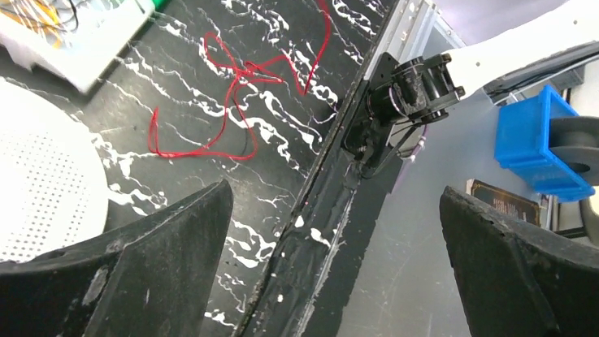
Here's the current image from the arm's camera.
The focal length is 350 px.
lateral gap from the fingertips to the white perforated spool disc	left by 0.220 meters
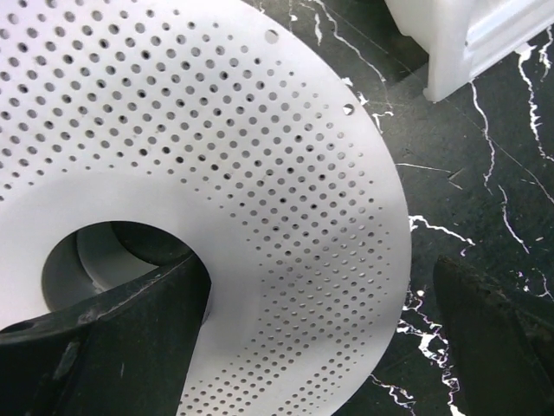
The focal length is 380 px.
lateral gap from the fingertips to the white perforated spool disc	left by 0.044 meters
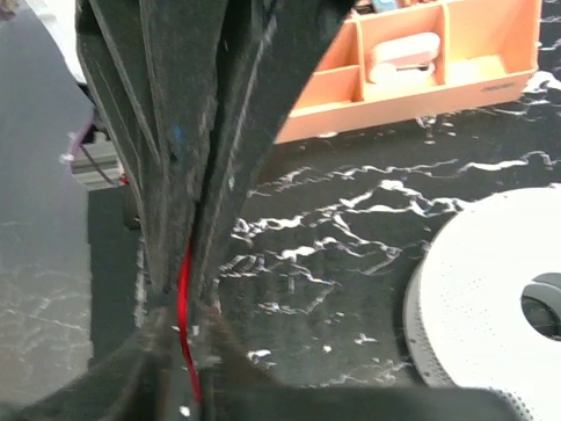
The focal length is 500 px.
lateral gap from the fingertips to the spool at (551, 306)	right by 0.304 meters
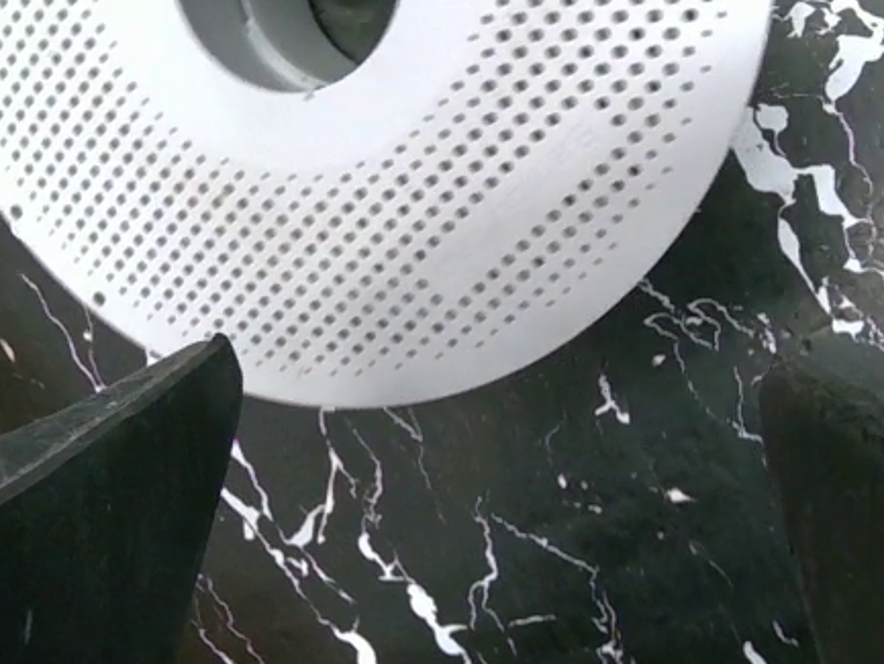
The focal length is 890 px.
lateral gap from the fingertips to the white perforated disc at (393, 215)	left by 0.022 meters
